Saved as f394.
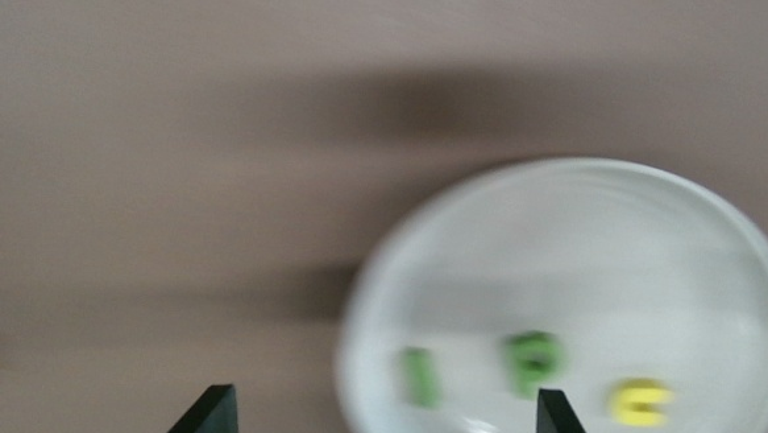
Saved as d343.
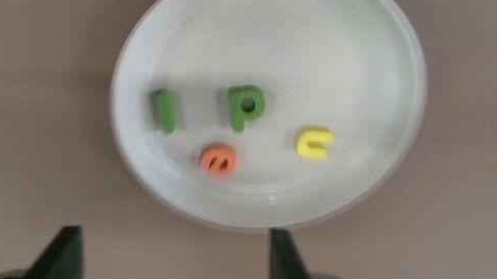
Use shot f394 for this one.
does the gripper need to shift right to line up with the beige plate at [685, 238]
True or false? True.
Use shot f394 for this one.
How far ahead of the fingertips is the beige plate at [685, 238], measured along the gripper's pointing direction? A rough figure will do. Roughly 0.06 metres.
